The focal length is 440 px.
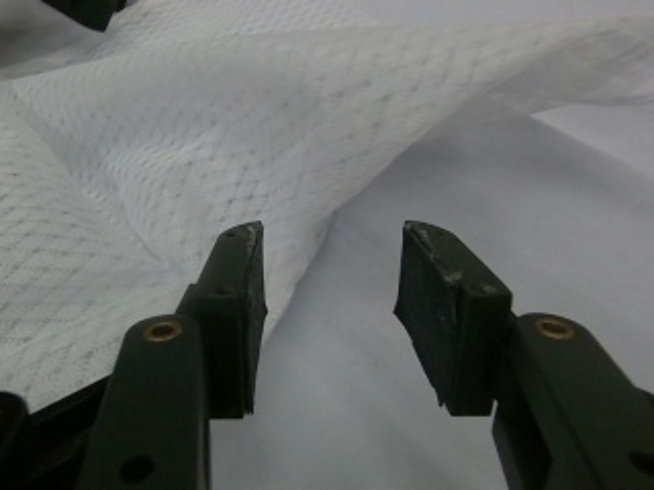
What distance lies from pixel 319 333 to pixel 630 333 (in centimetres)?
9.7

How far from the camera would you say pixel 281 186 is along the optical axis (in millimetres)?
176

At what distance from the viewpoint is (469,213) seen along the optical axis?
0.553 feet

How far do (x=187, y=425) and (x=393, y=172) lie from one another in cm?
14.6

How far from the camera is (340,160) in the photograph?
0.17 m

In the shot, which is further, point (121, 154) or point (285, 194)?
point (121, 154)

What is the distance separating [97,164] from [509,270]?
0.19 metres

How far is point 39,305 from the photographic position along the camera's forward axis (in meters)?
0.15

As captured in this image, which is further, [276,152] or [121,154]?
[121,154]

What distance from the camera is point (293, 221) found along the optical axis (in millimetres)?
170

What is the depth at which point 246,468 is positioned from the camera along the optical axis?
0.14m

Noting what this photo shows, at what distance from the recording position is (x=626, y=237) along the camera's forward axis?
155 millimetres

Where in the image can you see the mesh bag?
(182, 143)

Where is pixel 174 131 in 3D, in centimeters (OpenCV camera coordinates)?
(-7.1, -5.3, 20.4)

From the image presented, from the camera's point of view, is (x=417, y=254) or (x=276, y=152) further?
(x=276, y=152)

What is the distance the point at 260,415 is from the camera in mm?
144

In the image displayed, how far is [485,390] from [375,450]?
67mm

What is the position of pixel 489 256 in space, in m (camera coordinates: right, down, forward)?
(0.057, 0.004, 0.159)
